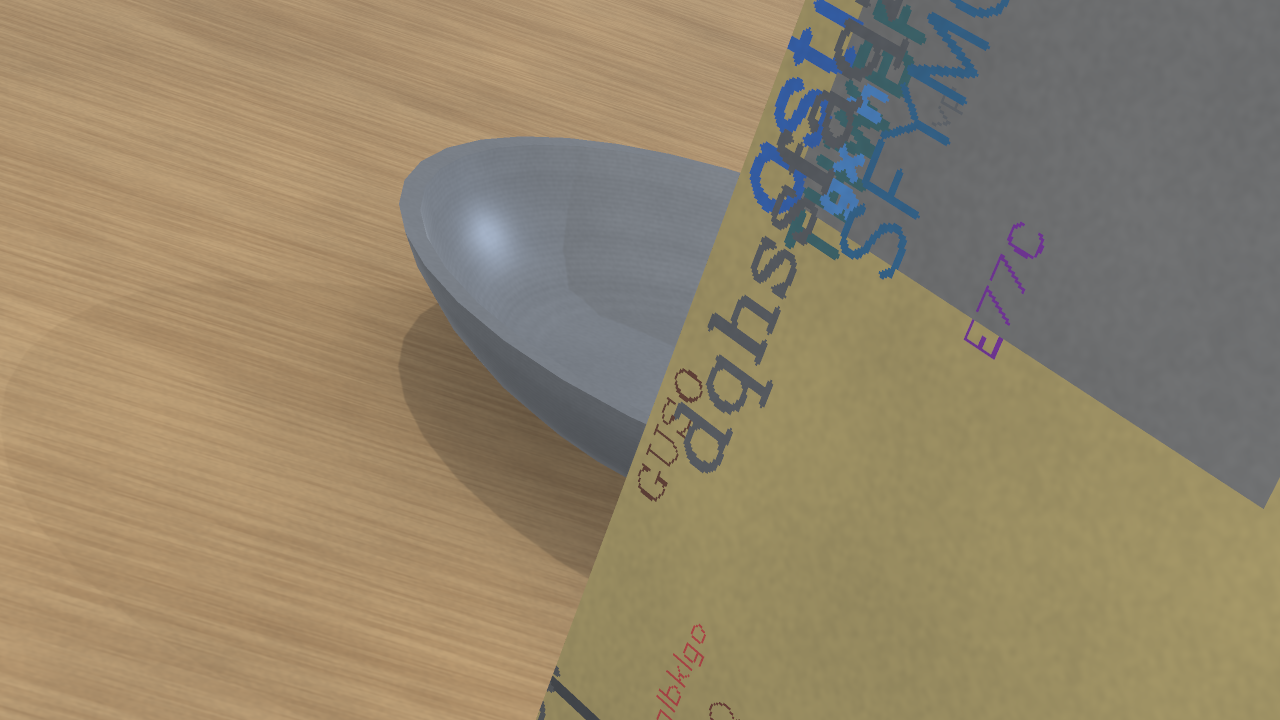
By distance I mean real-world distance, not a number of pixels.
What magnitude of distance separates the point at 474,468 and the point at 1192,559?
16.4 cm

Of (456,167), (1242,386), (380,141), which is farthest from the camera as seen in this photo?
(380,141)

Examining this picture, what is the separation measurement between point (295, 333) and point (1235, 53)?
0.640ft

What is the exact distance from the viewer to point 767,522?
140 mm

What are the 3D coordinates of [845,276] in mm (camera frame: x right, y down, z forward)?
(13, -5, 134)

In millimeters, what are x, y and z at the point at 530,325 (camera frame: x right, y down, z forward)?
(-16, -5, 309)

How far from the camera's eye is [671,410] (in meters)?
0.146

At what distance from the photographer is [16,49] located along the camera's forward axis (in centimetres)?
35.4

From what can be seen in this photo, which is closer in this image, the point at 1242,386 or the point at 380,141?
the point at 1242,386

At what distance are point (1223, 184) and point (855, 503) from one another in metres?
0.032

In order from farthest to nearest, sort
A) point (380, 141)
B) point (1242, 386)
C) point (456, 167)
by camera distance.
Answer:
point (380, 141)
point (456, 167)
point (1242, 386)

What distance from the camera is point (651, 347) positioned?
0.319 m

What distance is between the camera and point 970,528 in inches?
5.07

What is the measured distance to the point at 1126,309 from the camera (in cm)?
12.0

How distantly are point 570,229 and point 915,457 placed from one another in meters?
0.204

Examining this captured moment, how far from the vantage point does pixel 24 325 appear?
26.8 cm

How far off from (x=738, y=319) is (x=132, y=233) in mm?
182

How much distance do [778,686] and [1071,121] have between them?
0.043m

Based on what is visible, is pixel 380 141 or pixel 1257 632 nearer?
pixel 1257 632

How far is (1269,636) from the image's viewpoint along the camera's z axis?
0.116 m

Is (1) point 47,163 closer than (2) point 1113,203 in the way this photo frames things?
No

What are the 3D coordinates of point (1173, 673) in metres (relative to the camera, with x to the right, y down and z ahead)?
(0.030, 0.018, 0.120)

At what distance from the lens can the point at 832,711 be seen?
0.137 metres
